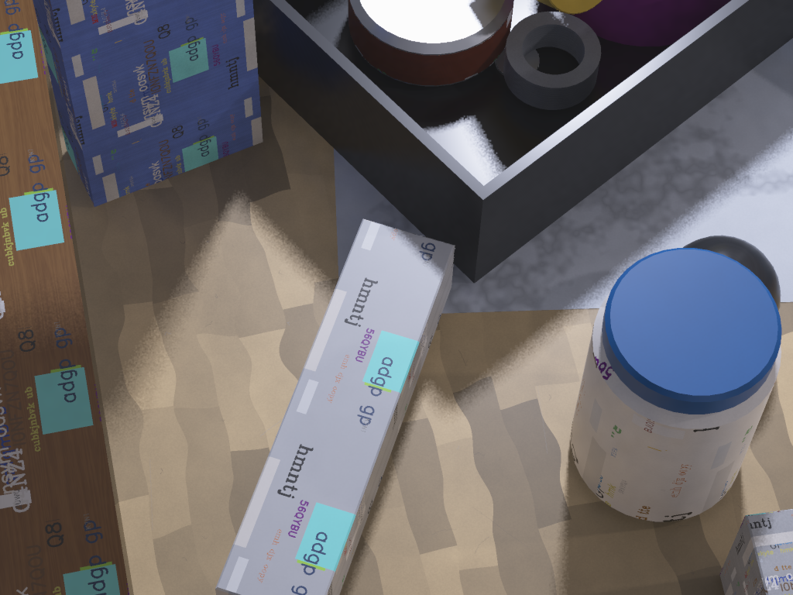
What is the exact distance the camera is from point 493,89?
1.000m

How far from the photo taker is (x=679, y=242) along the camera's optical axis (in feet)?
3.148

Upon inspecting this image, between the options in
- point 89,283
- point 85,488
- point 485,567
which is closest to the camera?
point 485,567

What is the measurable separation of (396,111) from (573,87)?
11.7 centimetres

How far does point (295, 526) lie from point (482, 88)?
277 mm

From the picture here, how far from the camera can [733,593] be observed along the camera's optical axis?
851 millimetres

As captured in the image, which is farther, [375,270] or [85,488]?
[85,488]

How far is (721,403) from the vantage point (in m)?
0.785

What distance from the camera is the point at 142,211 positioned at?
963 millimetres

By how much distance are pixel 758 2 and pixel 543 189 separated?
0.477 feet

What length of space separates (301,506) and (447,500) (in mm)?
79

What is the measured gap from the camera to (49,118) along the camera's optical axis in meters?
1.732

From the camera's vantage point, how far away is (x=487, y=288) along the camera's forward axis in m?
0.944

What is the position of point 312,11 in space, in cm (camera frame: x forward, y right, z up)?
(102.3, -4.4, 15.1)

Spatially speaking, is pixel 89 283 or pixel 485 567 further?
pixel 89 283

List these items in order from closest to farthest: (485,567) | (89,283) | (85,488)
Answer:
(485,567) → (89,283) → (85,488)

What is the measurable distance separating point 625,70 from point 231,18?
0.228 metres

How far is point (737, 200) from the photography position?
38.29 inches

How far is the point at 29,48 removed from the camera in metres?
1.771

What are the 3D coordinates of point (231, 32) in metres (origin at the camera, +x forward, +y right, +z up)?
(0.898, -0.076, 0.123)

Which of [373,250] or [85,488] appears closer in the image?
[373,250]

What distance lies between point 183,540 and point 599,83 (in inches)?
12.75

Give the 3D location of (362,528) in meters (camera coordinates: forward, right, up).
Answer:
(0.877, -0.015, -0.104)
